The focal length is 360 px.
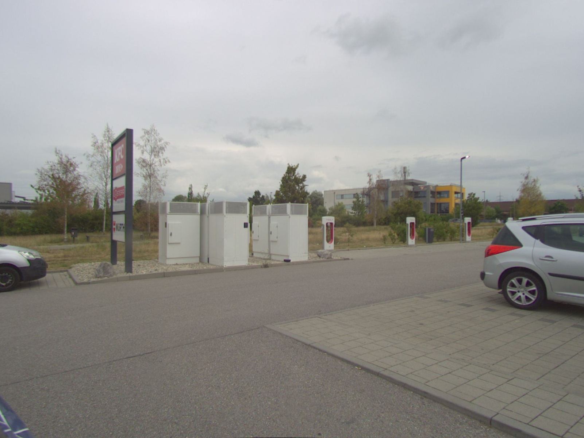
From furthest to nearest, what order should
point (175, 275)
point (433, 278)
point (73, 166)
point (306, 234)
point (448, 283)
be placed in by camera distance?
point (73, 166)
point (306, 234)
point (175, 275)
point (433, 278)
point (448, 283)

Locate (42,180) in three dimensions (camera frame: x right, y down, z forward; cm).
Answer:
(-1717, -256, 2454)

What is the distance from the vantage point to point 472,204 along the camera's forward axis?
56.6 metres

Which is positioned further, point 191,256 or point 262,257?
point 262,257

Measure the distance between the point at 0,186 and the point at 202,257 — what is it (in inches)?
2617

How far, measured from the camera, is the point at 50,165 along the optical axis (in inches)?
1002

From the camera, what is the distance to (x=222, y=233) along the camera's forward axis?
12575mm

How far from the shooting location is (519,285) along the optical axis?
611cm

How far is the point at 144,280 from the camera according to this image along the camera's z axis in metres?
10.7

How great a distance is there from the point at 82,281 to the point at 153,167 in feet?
72.1

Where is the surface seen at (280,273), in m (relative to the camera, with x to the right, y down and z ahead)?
(-0.38, 1.72, 11.86)

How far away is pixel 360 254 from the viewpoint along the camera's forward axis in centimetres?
1917

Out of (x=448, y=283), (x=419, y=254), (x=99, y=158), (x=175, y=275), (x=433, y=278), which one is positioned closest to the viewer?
(x=448, y=283)

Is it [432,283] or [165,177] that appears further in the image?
[165,177]

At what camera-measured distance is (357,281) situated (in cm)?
947

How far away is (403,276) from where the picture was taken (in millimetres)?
10470

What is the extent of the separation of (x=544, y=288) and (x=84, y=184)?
2817 cm

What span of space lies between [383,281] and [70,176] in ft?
84.3

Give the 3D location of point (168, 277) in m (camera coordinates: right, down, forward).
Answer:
(-3.79, 1.75, 11.07)

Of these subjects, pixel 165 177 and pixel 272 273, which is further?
pixel 165 177

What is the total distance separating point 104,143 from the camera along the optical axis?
29699 mm

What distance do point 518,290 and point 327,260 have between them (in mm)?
9608

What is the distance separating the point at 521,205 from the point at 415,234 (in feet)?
155
